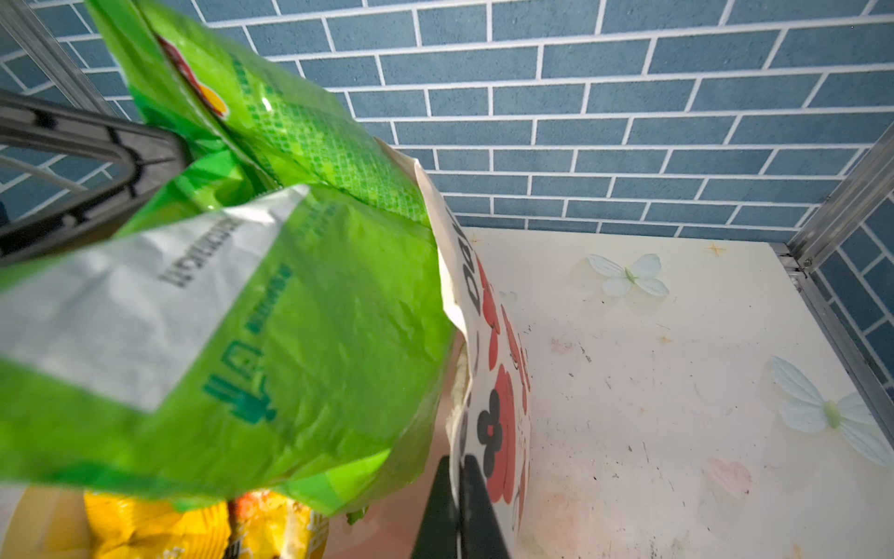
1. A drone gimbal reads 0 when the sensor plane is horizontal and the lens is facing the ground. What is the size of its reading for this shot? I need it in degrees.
43°.
